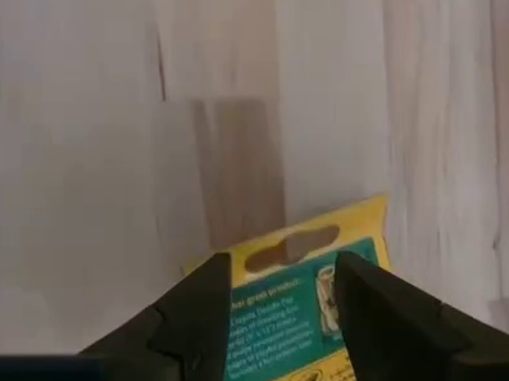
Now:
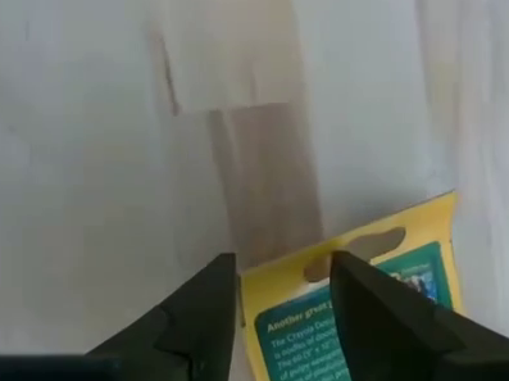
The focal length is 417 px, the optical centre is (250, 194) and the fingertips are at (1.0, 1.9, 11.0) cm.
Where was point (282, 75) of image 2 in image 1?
[261, 71]
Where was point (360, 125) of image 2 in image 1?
[326, 125]
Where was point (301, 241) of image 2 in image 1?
[262, 230]
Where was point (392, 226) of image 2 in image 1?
[327, 223]
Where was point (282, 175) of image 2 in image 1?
[253, 165]
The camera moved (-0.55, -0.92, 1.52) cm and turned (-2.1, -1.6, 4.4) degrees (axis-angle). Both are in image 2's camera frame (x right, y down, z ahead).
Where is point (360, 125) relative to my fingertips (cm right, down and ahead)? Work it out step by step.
Match in image 1: (326, 125)
Lens distortion: small
Without the rotation = (326, 125) rotated by (2.1, 1.6, -4.4) degrees = (332, 103)
Shift in x = 332 - 360 = -28 px
Pixels from centre = 332 - 250 = 82 px
Depth = (focal length * move right - pixels from centre * move ahead) / shift = (417 * (-0.55) - 82 * 1.52) / (-28) = (-229.35 - 124.64) / (-28) = -353.99 / (-28) = 12.6 cm
Right of the camera = (x - centre x) * depth / focal length = (360 - 250) * 12.6 / 417 = 3.3 cm
Down from the camera = (y - centre y) * depth / focal length = (125 - 194) * 12.6 / 417 = -2.1 cm
From the fingertips = (right, down, depth) - fingertips = (3.3, -2.1, 12.6) - (1.0, 1.9, 11.0) = (2.3, -4.0, 1.6) cm
If I closed now, would that point be between the fingertips? no
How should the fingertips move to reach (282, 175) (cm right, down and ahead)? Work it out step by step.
Match in image 1: (253, 165)
Lens distortion: small
Without the rotation = (253, 165) rotated by (2.1, 1.6, -4.4) degrees = (262, 149)
Shift in y = 149 - 175 = -26 px
Pixels from centre = 149 - 194 = -45 px
Depth = (focal length * move down - pixels from centre * move ahead) / shift = (417 * (-0.92) - (-45) * 1.52) / (-26) = (-383.64 - (-68.4)) / (-26) = -315.24 / (-26) = 12.1 cm
Right of the camera = (x - centre x) * depth / focal length = (282 - 250) * 12.1 / 417 = 0.9 cm
Down from the camera = (y - centre y) * depth / focal length = (175 - 194) * 12.1 / 417 = -0.6 cm
From the fingertips = (right, down, depth) - fingertips = (0.9, -0.6, 12.1) - (1.0, 1.9, 11.0) = (-0.1, -2.5, 1.1) cm
If I closed now, would that point be between the fingertips? no
